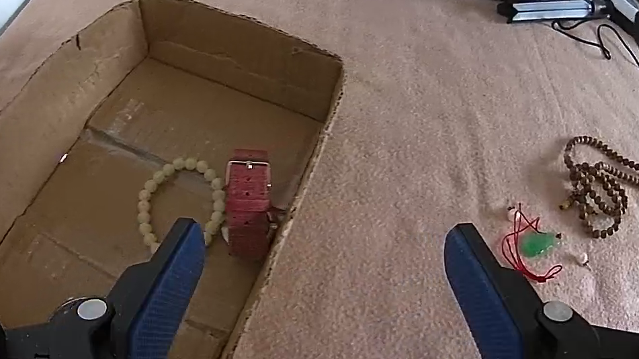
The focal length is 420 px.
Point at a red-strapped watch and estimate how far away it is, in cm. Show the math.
Location: (250, 170)
Edges: (226, 204), (270, 204)
Span in the image = 270 - 226 = 44 px
Physical span: about 2.0 cm
Depth = focal length * physical span / span in the image = 420 * 2.0 / 44 = 19.1 cm
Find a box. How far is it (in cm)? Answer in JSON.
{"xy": [29, 228], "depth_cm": 20.1}
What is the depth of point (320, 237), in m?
0.236
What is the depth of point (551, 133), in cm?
31.2
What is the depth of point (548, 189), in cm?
27.5
